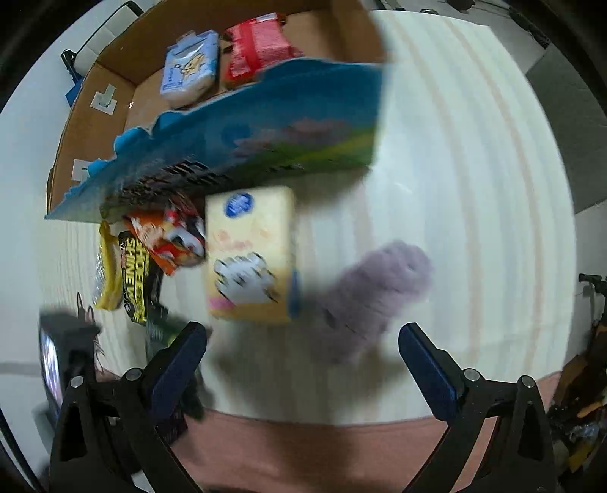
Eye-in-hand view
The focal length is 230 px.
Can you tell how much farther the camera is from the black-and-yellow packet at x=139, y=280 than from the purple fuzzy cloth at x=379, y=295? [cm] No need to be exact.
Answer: Something like 3 cm.
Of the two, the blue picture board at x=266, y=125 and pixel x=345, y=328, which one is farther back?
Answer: I'd go with pixel x=345, y=328.
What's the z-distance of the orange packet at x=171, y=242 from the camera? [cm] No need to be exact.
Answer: Depth: 17 cm.
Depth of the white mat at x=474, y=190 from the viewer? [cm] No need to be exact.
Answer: The depth is 14 cm.
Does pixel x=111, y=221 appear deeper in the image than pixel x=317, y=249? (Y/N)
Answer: Y
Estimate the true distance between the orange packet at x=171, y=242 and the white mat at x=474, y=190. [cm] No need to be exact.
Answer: They're about 25 cm apart.
